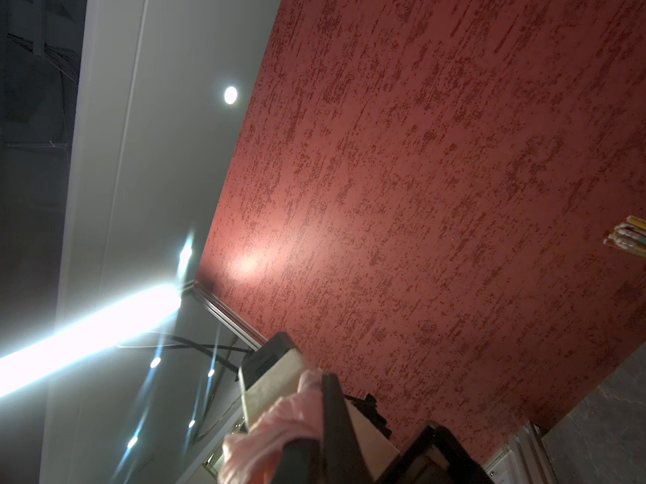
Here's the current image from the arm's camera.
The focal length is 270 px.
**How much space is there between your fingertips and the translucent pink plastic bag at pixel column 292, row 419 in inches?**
0.9 inches

